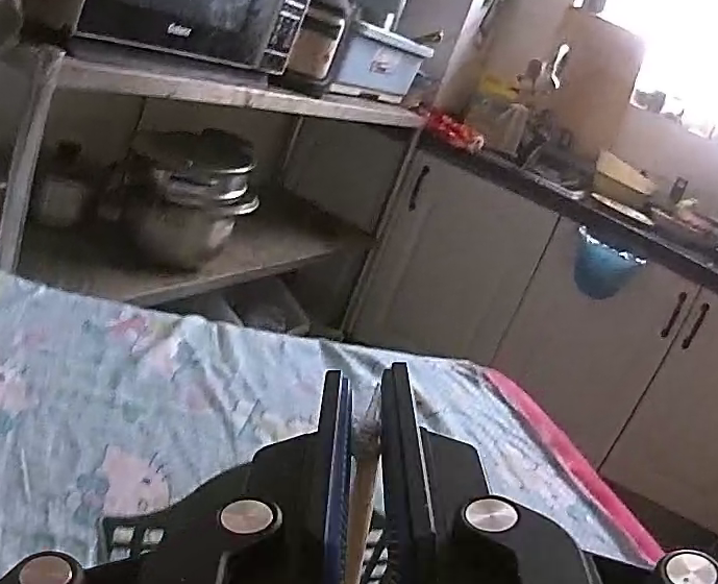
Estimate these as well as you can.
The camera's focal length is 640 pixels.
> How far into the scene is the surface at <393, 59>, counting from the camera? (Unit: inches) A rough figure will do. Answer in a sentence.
Measured from the camera, the surface at <393, 59> is 58 inches away.
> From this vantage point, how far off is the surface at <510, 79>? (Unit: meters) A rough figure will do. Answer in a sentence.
The surface at <510, 79> appears at a camera distance of 2.04 meters.
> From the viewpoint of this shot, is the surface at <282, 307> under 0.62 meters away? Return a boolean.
false
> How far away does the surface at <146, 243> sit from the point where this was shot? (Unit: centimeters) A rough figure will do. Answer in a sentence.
From the viewpoint of this photo, the surface at <146, 243> is 106 centimeters away.
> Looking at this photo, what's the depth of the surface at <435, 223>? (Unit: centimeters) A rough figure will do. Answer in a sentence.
The surface at <435, 223> has a depth from the camera of 170 centimeters.
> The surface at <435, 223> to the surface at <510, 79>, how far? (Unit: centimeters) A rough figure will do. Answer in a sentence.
A straight line from the surface at <435, 223> to the surface at <510, 79> would be 70 centimeters long.
